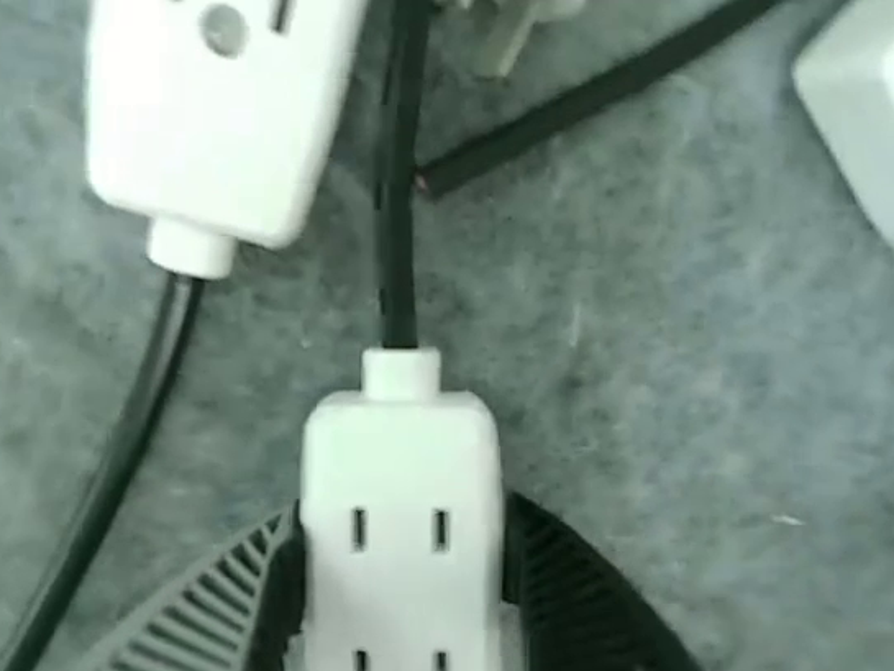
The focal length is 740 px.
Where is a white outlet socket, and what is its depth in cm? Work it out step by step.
Location: (399, 617)
Opposite edges: (305, 535), (502, 535)
Apparent span = 502 − 305 = 197 px
True span ≈ 2.9 cm
Distance = focal length × true span ÷ apparent span = 740 × 2.9 ÷ 197 = 10.9 cm
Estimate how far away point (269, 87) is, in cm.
9.3
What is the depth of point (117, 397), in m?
0.118
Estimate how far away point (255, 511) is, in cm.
12.6
